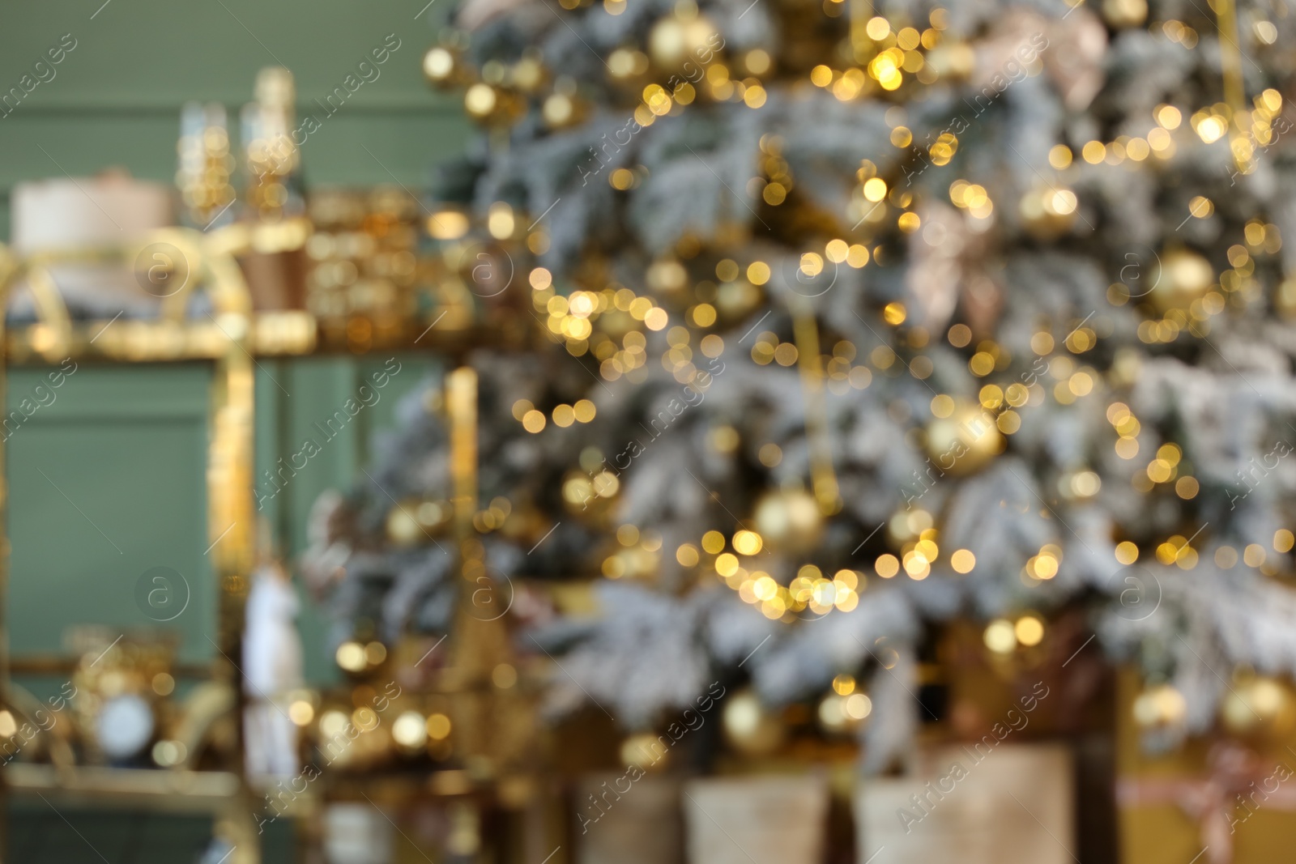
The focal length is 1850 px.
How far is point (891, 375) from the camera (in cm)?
270.7
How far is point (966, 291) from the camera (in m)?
2.661
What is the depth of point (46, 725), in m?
2.349
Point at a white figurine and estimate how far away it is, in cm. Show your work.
Position in the image: (271, 674)
Edge pixels: (269, 777), (271, 565)
Span in pixels = sqrt((271 - 269)^2 + (777 - 565)^2) = 212 px
True span: about 29.0 cm
Depth = focal length * true span / span in pixels = 1850 * 29.0 / 212 = 253.1 cm
